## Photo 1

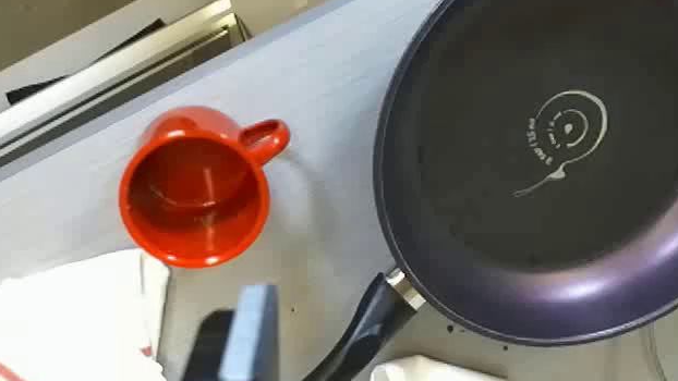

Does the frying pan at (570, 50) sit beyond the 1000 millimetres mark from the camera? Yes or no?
No.
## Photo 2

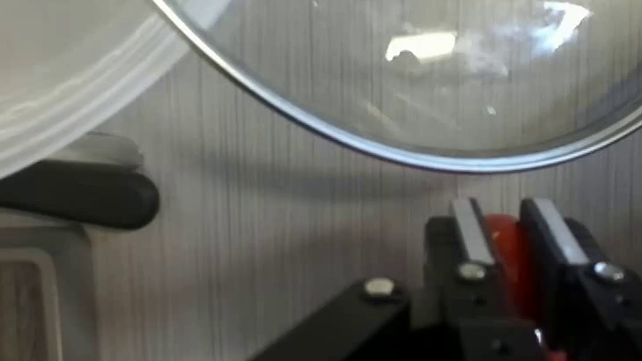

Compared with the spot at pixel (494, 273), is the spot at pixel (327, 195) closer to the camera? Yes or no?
No.
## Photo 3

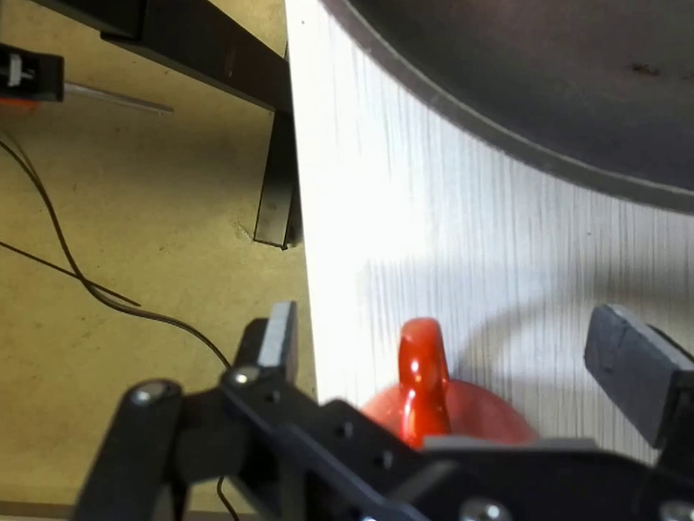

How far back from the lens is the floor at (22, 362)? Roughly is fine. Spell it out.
One thousand four hundred forty-one millimetres.
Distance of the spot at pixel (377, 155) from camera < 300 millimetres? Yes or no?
Yes.
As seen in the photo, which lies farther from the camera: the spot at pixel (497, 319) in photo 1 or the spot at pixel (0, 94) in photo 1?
The spot at pixel (0, 94) in photo 1.
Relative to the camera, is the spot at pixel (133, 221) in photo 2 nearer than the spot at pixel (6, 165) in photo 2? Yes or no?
No.
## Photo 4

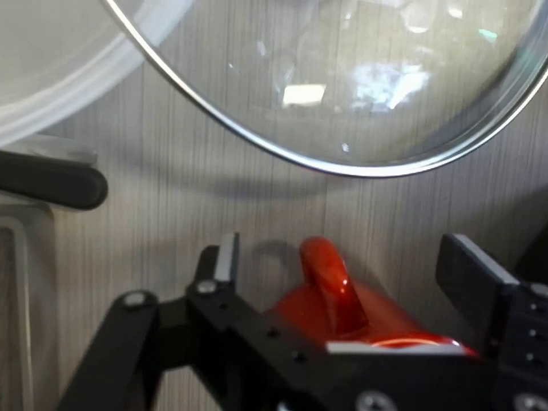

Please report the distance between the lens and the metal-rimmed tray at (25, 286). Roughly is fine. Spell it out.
One hundred seventy-six millimetres.
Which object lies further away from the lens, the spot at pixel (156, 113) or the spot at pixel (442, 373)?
The spot at pixel (156, 113).
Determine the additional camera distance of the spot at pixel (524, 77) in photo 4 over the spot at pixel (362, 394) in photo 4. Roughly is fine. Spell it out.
One hundred twenty-six millimetres.
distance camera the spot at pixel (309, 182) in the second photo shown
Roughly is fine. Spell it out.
Two hundred thirty-seven millimetres.
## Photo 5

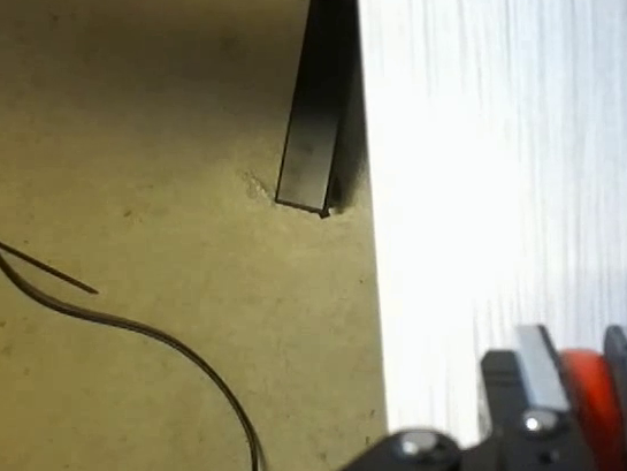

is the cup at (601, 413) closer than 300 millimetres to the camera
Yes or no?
Yes.
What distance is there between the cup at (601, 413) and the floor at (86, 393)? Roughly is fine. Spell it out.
One thousand three hundred seventy-two millimetres.
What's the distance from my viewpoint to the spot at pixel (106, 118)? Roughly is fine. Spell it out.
One thousand four hundred two millimetres.
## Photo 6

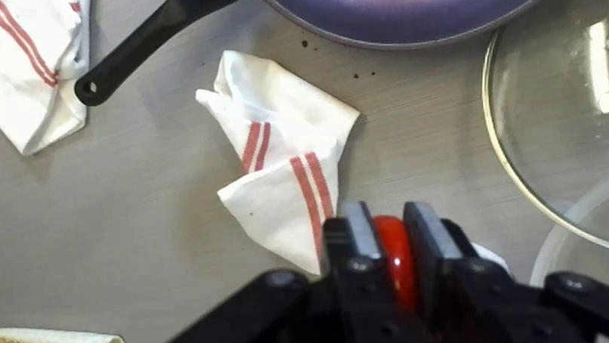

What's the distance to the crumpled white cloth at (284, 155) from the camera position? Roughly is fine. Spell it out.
Five hundred nine millimetres.
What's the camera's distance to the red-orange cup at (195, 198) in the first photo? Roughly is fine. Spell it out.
Five hundred eighty-three millimetres.
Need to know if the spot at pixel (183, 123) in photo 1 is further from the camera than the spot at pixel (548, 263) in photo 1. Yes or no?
No.
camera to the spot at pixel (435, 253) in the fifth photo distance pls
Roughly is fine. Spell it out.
Two hundred twenty-seven millimetres.
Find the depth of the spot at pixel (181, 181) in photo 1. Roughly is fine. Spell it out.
Five hundred seventy-six millimetres.
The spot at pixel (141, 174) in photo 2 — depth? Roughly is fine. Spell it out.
Two hundred thirty-one millimetres.
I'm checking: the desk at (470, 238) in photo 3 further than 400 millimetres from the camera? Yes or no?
No.
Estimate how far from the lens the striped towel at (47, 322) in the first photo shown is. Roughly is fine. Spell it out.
Five hundred ninety-one millimetres.
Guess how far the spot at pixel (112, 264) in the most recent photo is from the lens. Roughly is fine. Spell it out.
Seven hundred twenty-two millimetres.
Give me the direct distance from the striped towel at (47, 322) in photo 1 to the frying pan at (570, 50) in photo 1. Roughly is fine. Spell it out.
Four hundred thirty-four millimetres.
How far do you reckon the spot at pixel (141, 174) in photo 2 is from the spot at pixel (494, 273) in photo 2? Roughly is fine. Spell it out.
One hundred forty-four millimetres.
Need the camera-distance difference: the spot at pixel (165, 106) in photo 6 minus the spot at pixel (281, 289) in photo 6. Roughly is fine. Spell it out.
Four hundred seventy-seven millimetres.
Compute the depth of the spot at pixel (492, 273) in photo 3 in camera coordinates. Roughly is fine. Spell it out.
Two hundred eleven millimetres.
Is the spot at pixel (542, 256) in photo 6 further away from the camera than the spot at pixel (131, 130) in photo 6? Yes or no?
No.
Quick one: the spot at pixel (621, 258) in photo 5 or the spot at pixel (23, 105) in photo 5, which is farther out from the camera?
The spot at pixel (23, 105) in photo 5.
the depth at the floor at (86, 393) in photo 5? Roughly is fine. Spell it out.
One thousand four hundred thirty-seven millimetres.
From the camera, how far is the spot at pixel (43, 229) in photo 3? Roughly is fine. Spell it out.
One thousand four hundred eight millimetres.
